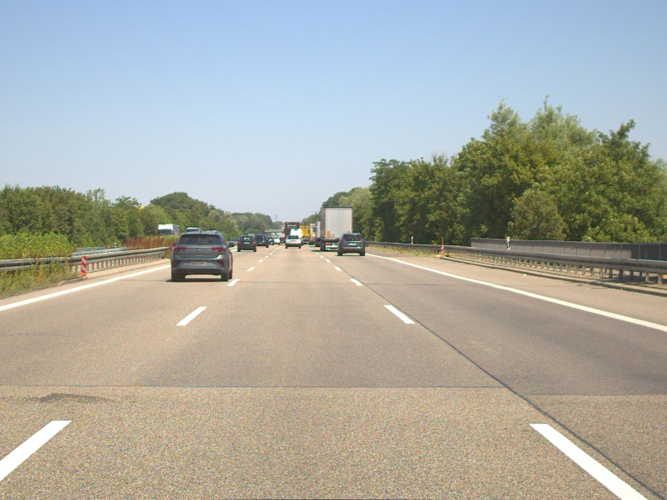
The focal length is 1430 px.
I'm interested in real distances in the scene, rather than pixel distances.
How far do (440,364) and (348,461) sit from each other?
711 centimetres

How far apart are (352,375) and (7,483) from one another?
719 centimetres

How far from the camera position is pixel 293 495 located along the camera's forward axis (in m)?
8.35

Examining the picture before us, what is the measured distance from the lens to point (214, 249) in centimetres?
4178

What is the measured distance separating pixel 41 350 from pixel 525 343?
260 inches

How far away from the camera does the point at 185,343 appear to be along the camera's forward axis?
19.6 metres

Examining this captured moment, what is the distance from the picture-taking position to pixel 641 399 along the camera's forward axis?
13.5 metres

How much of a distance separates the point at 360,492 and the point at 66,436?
303 cm

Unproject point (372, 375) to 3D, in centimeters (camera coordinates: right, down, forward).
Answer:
(42, 135, 1549)

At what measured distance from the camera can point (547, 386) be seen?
14583mm

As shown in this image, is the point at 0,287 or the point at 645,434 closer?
the point at 645,434

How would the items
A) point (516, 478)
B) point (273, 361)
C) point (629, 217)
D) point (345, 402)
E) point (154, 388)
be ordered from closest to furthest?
point (516, 478) → point (345, 402) → point (154, 388) → point (273, 361) → point (629, 217)

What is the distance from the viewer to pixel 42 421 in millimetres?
11523

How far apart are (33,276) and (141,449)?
3007 cm

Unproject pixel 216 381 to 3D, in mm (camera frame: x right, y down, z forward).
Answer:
(-1196, 1346, 14673)

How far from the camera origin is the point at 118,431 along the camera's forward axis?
36.0 ft

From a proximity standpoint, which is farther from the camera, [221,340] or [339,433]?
[221,340]

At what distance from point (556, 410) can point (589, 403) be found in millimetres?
585

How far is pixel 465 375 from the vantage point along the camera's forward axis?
15563 millimetres

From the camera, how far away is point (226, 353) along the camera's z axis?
59.3ft

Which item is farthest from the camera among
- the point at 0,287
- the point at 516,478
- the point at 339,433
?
the point at 0,287

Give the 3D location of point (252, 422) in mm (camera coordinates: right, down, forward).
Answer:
(-663, 1391, 11608)

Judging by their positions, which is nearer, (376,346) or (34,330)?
(376,346)
